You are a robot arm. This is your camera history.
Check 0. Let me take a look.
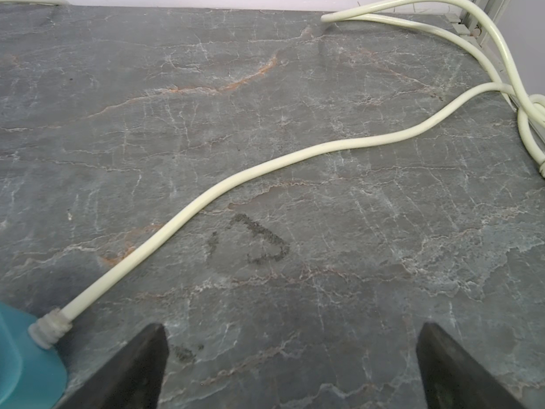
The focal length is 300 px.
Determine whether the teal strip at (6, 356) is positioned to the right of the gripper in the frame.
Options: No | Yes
No
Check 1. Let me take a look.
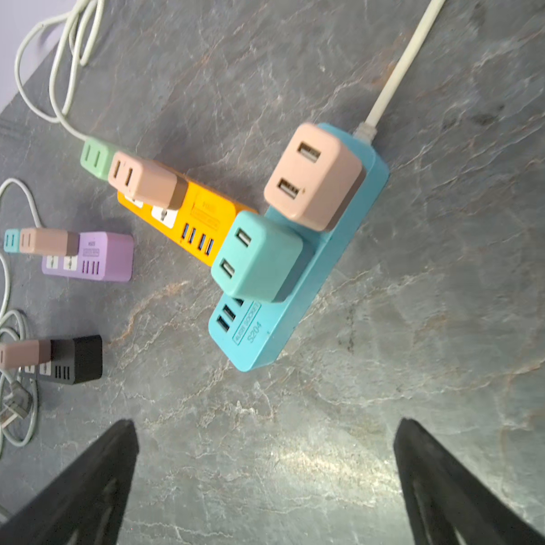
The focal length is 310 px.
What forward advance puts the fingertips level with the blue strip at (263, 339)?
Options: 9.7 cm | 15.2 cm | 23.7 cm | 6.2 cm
9.7 cm
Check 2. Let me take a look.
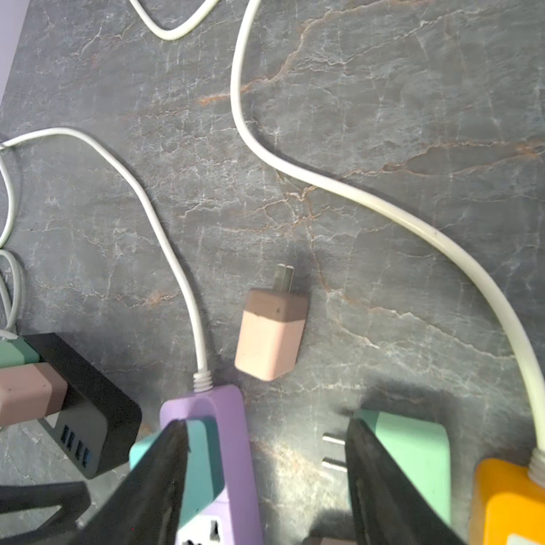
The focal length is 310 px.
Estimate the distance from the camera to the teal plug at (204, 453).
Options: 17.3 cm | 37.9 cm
17.3 cm
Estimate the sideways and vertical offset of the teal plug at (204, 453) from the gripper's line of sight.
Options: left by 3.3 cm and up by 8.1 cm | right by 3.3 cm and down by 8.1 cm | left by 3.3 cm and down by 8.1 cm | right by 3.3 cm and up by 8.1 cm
left by 3.3 cm and down by 8.1 cm
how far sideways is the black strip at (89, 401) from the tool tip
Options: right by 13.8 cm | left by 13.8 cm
left by 13.8 cm
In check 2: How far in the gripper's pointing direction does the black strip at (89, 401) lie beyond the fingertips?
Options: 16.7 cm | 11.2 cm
11.2 cm
